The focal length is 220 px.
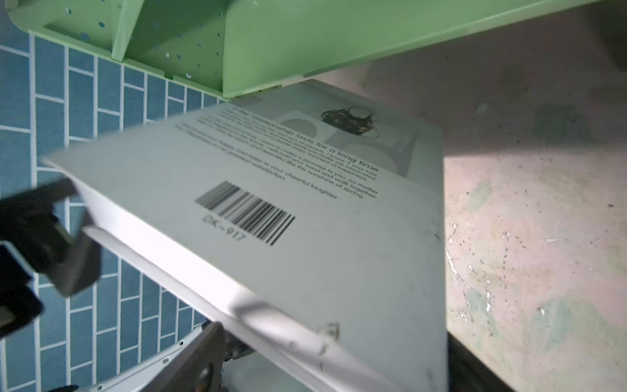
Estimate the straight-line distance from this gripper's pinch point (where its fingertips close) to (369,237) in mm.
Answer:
44

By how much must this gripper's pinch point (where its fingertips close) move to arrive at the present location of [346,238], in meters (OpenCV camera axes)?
(0.013, -0.037, 0.000)

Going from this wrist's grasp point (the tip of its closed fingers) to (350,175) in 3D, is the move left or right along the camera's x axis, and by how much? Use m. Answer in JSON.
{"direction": "right", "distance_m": 0.020}

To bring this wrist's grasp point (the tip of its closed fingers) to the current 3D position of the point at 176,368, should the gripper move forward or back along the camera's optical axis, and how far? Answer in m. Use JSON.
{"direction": "back", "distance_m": 0.026}

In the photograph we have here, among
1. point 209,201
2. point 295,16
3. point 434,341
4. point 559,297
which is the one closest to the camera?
point 434,341

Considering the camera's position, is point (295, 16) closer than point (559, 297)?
No

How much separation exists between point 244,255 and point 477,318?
27.7 centimetres

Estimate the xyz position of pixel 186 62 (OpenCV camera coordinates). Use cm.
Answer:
(-21.9, -22.2, 36.8)

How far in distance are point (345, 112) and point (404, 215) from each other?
5.23 inches

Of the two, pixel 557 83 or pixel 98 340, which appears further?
pixel 98 340

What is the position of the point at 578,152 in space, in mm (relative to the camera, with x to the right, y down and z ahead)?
(226, -44, 192)

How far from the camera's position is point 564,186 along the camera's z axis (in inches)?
7.79

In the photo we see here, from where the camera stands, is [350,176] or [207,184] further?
[350,176]

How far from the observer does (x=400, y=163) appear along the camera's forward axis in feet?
0.52

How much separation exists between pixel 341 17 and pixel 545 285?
1.004 ft

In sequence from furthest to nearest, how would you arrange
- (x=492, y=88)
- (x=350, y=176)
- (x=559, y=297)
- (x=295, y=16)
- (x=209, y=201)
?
(x=295, y=16) → (x=492, y=88) → (x=559, y=297) → (x=350, y=176) → (x=209, y=201)

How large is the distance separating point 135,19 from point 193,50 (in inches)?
8.02

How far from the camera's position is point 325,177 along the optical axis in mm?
125

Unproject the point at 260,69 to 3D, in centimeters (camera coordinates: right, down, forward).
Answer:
(-8.4, -18.3, 31.8)

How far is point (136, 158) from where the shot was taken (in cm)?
10.3

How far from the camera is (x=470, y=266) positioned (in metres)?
0.25

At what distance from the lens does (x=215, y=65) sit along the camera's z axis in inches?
15.69

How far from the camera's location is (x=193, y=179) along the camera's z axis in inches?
3.97

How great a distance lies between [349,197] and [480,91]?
23.0 cm

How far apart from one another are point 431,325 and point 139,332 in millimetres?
748

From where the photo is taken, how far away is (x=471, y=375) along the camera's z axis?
6.5 centimetres

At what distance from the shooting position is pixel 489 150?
0.770ft
